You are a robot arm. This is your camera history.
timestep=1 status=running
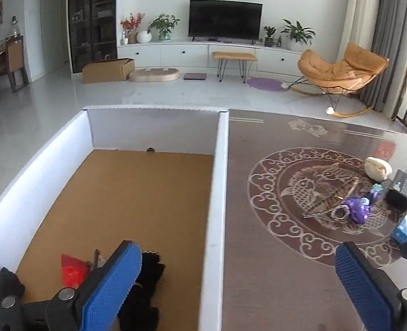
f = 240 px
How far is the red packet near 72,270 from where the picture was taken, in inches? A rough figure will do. approx. 10 inches
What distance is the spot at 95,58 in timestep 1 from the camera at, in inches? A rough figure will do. approx. 115 inches
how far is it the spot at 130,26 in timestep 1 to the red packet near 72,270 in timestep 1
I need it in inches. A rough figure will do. approx. 129 inches
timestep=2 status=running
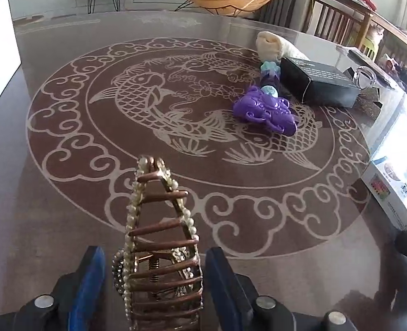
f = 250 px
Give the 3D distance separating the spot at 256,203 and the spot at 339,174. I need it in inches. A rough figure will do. approx. 4 inches
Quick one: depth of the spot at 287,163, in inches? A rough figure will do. approx. 8 inches
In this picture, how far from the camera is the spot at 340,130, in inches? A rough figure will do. approx. 10 inches
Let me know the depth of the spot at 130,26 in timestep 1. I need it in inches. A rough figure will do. approx. 107 inches
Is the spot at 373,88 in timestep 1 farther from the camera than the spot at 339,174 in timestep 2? yes
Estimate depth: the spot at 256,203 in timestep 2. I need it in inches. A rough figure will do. approx. 7 inches
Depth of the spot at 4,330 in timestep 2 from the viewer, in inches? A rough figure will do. approx. 2 inches
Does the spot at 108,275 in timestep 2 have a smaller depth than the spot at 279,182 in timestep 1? yes
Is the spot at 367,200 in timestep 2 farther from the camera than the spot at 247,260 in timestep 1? no
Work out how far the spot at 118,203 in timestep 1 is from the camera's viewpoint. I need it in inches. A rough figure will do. approx. 15 inches
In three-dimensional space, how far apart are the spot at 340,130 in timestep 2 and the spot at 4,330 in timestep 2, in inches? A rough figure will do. approx. 13 inches
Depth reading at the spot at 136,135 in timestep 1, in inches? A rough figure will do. approx. 19 inches
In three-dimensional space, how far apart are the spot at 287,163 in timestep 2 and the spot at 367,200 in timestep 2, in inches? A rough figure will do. approx. 3 inches
